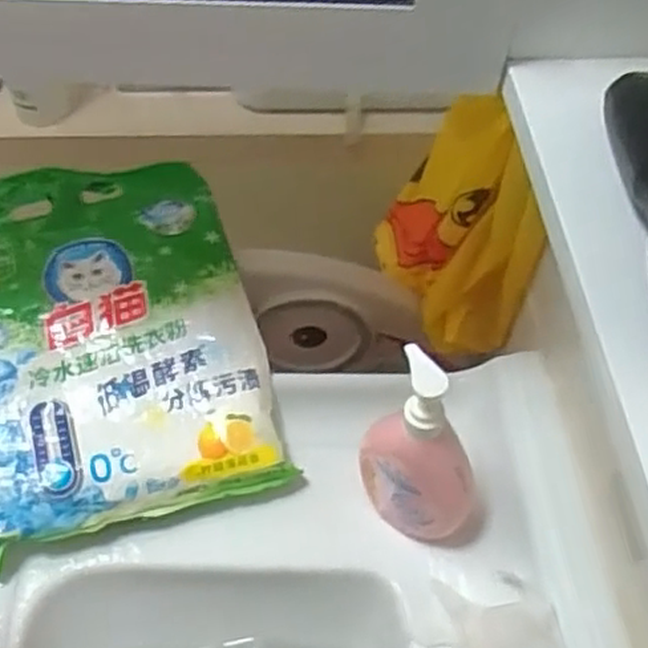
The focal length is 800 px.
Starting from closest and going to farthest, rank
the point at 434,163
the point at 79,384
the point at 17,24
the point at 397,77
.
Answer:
the point at 17,24 → the point at 397,77 → the point at 79,384 → the point at 434,163

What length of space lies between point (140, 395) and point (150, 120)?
353 mm

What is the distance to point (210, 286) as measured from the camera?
0.682m

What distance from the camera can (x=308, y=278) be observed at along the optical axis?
751 mm

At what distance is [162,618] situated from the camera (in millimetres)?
632

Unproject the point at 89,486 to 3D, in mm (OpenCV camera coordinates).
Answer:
(-180, 124, 596)

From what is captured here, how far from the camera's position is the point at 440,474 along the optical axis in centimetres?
56.8

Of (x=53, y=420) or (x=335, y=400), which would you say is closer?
(x=53, y=420)

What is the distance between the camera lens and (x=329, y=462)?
67.2 cm

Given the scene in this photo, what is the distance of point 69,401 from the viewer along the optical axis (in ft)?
2.050

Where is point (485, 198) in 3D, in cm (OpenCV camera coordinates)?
(13.4, -10.7, 69.5)

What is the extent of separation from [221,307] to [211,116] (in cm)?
28.6

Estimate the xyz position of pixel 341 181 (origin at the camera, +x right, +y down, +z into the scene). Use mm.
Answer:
(18, -164, 920)

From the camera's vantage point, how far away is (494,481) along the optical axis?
2.173 ft

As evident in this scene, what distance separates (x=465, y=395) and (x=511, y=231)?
5.76 inches

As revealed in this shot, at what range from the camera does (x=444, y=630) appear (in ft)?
2.008

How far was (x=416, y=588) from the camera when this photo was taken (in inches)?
24.71

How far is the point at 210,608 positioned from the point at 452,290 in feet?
1.167

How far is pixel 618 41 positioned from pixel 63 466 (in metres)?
0.467

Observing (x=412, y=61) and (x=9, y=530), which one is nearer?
(x=412, y=61)

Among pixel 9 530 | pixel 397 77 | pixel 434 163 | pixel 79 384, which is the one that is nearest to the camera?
pixel 397 77

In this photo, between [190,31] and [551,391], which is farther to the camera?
[551,391]

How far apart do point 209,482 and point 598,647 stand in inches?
11.46
